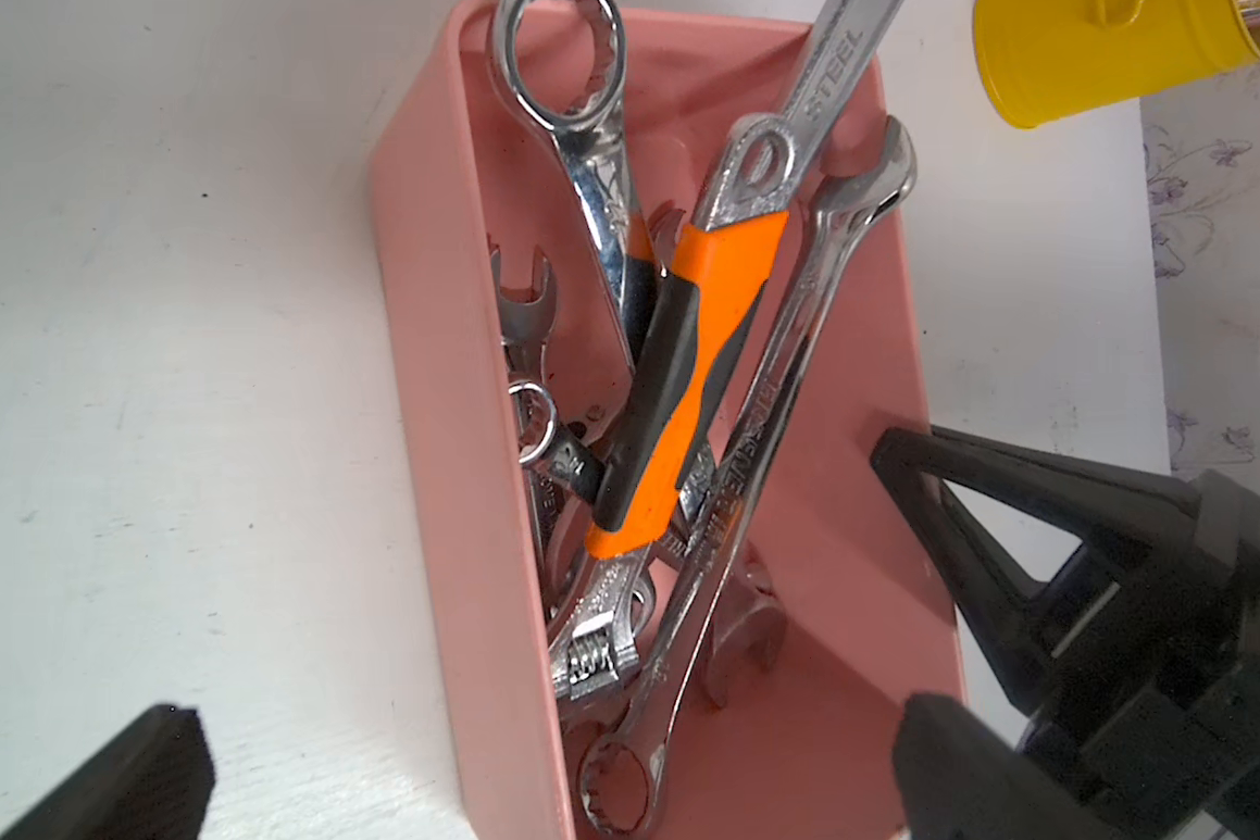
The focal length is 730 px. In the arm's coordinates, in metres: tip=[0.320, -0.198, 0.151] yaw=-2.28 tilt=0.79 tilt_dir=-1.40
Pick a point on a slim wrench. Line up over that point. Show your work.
Slim wrench: pixel (856, 200)
Spot straight below the gripper: (299, 553)
Gap right in the image ≈ 0.141 m
Gap up in the image ≈ 0.098 m
Image right, in the arm's axes = (cos(yaw), sin(yaw)) = (cos(-2.28), sin(-2.28)) = (-0.651, -0.759)
Image up, in the arm's axes = (-sin(yaw), cos(yaw)) = (0.759, -0.651)
Move = gap right × image right + gap up × image up = 0.141 × (-0.651, -0.759) + 0.098 × (0.759, -0.651) = (-0.017, -0.171) m
New position = tip + move = (0.320, -0.198) + (-0.017, -0.171) = (0.303, -0.369) m
Length of the move = √((-0.017)² + (-0.171)²) = 0.172 m
Already lined up (within 0.02 m)? 0.172 ≥ 0.02, so no
